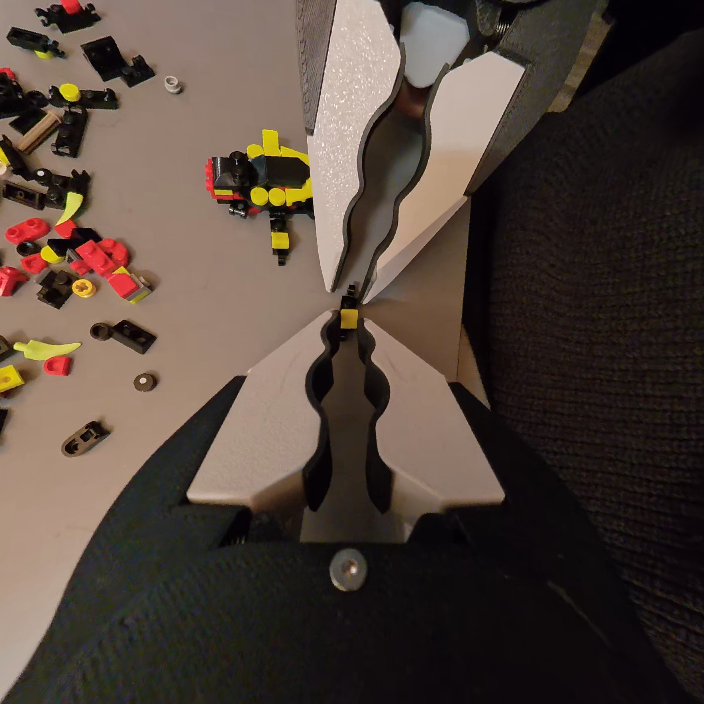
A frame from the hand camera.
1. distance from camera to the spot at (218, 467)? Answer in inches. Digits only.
2.8
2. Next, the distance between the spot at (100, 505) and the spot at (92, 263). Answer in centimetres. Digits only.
10.2
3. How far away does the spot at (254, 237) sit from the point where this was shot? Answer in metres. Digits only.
0.166
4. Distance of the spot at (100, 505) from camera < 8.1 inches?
yes
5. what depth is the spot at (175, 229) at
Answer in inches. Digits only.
6.3
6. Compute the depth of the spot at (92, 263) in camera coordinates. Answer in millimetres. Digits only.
143
